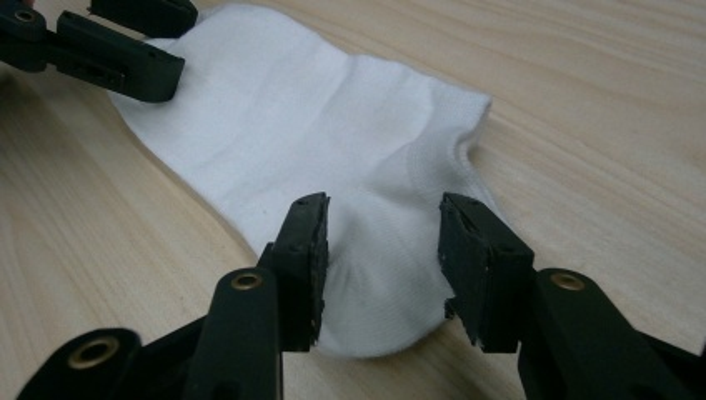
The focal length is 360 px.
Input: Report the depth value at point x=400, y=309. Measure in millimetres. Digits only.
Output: 91
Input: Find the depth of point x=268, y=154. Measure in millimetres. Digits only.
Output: 127
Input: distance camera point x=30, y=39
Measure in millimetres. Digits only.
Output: 123
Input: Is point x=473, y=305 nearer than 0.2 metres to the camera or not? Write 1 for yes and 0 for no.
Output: 1
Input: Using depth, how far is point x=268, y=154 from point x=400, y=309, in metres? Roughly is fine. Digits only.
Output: 0.07
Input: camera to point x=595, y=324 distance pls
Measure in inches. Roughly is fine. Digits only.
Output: 2
